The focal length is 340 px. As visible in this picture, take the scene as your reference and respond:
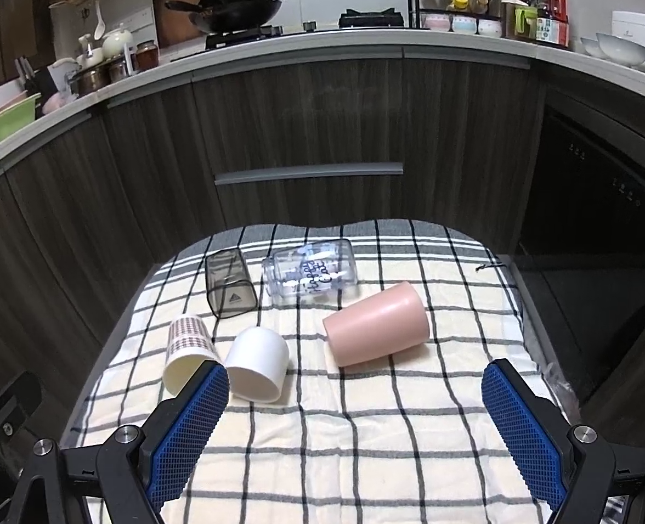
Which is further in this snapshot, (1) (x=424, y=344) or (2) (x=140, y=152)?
(2) (x=140, y=152)

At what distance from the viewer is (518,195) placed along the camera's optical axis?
3.012 feet

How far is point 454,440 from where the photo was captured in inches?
11.05

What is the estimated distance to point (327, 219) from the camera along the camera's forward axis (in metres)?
1.068

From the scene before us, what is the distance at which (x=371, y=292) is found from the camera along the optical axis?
0.465 m

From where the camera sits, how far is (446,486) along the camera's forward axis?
0.804 ft

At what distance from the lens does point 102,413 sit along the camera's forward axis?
33.7 cm

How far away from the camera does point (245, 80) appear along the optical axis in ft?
2.672

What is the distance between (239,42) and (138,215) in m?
0.714

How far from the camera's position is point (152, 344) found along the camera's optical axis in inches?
16.81

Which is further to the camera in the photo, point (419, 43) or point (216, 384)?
point (419, 43)

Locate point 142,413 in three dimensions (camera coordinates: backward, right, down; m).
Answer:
(-0.338, -0.223, 0.179)

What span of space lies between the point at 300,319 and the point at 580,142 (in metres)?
0.704

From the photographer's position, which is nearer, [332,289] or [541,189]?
[332,289]

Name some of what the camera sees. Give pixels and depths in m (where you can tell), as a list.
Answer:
- smoky square cup (230,283): 0.514 m
- checked cloth (378,469): 0.271 m
- worktop (350,41): 0.707 m
- pink cup (378,324): 0.345 m
- white cup (258,362): 0.318 m
- clear printed jar (309,273)

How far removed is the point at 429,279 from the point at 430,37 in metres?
0.626

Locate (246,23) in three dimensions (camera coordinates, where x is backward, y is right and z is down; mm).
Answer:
(-910, -276, -797)

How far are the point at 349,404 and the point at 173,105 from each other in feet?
3.111
